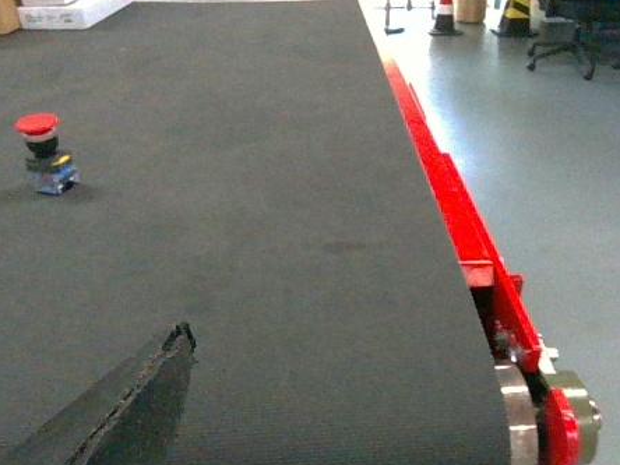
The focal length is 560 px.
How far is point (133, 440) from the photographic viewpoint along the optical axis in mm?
83

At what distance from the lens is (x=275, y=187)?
0.617m

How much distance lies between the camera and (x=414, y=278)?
47.0 centimetres

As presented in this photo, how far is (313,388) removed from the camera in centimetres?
38.2

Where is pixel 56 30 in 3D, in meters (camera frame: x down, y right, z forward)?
(-0.437, -0.542, 1.246)

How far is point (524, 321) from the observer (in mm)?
424

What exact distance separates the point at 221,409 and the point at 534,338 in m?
0.228

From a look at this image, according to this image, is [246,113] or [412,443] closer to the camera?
[412,443]

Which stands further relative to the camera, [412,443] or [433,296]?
[433,296]

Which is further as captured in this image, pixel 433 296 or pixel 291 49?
pixel 291 49

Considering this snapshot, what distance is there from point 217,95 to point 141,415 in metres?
0.839

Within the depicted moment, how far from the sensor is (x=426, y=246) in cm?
50.7

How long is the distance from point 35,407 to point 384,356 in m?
0.231

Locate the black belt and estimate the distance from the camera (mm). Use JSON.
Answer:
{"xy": [259, 217], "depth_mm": 564}

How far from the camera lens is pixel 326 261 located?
49.6cm

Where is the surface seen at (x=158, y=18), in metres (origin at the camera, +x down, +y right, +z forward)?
(-0.502, -0.353, 1.336)

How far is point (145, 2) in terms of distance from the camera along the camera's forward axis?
1503 millimetres

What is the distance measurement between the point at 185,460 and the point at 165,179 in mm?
356
